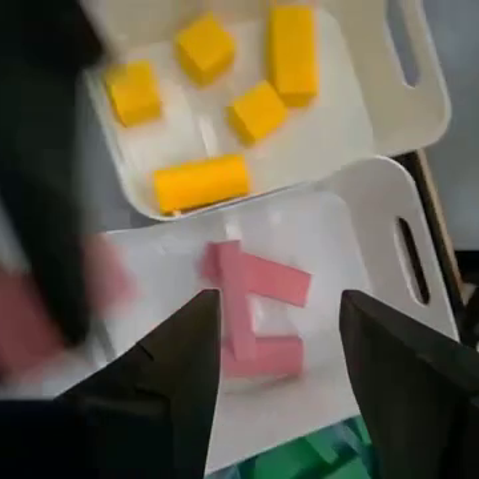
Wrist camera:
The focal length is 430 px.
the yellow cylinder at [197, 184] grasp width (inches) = 1.1
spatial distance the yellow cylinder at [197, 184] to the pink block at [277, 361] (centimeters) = 13.5
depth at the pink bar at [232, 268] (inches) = 11.7
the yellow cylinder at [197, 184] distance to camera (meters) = 0.284
